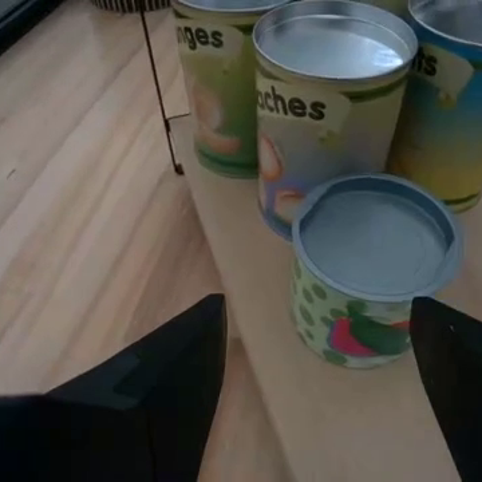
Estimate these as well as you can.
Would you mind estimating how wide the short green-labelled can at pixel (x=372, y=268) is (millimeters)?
59

